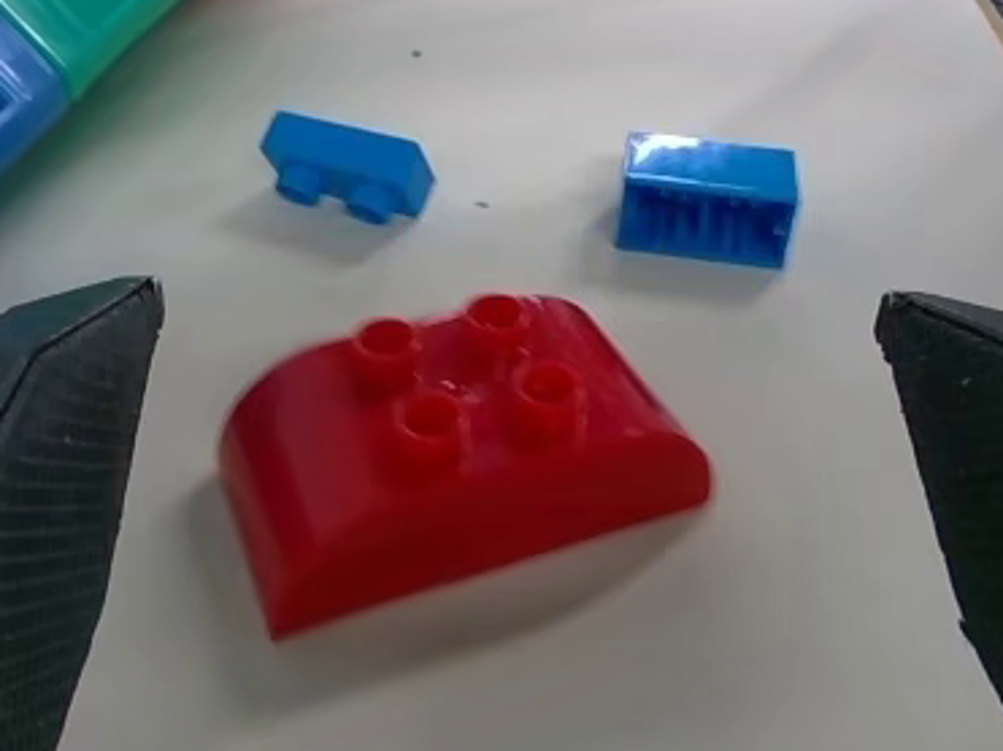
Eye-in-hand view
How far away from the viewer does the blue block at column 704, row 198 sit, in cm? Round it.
20cm
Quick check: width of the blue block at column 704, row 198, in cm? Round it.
3cm
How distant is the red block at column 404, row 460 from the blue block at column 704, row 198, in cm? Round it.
9cm
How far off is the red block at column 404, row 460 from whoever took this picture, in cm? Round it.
13cm
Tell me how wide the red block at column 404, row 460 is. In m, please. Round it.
0.03m
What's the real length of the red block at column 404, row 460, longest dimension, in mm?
58mm
